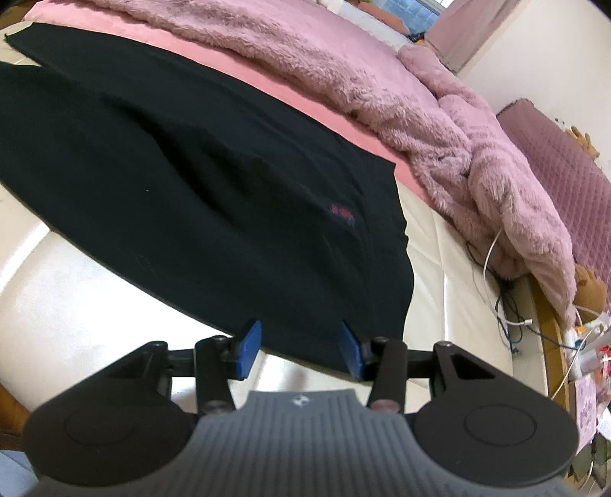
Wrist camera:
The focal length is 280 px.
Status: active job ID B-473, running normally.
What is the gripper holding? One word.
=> Nothing
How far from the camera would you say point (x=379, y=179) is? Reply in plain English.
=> Estimated at 401 millimeters.
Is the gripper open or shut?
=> Open
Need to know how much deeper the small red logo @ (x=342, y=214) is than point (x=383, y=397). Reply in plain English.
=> I'd say 240 millimeters.
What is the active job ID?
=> The active job ID is B-473.
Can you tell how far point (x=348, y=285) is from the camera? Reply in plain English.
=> It's roughly 266 millimeters from the lens.
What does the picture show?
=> A black garment lies on a cream-coloured surface beside a bed with fluffy pink bedding, with a gripper in front.
